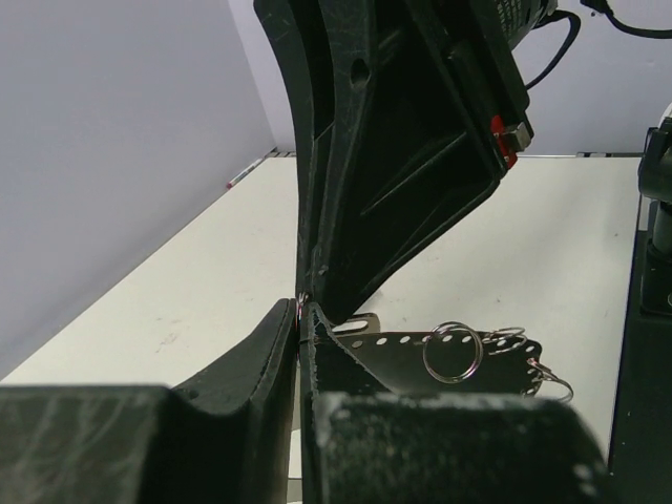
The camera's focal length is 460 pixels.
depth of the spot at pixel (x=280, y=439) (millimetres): 86
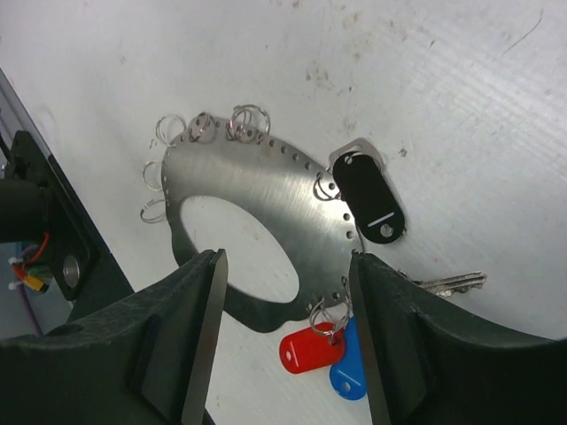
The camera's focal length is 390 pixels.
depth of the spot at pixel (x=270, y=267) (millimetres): 236
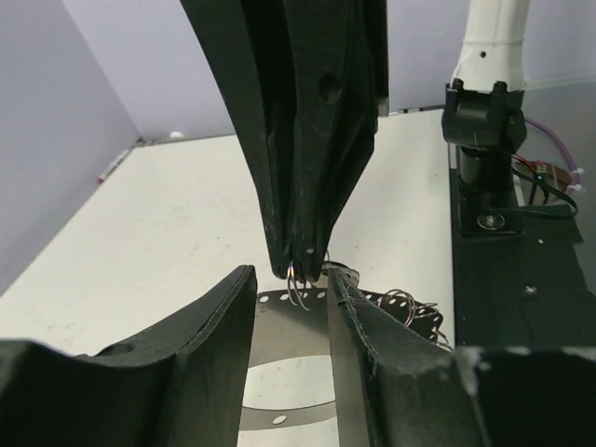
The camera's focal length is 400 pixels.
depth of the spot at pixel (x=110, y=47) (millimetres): 874
